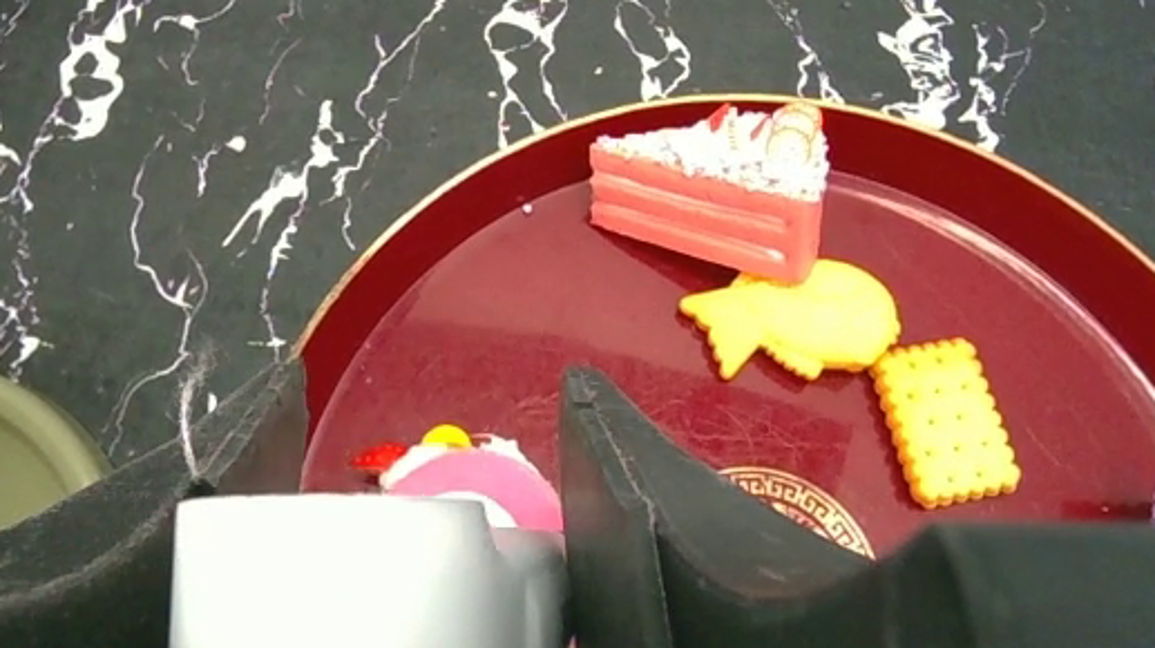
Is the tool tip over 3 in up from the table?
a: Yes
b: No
a
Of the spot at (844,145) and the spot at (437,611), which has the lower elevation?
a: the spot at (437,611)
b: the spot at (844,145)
b
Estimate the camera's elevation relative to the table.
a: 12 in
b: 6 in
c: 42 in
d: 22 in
a
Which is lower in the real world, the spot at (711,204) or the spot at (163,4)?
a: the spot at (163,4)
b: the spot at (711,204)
a
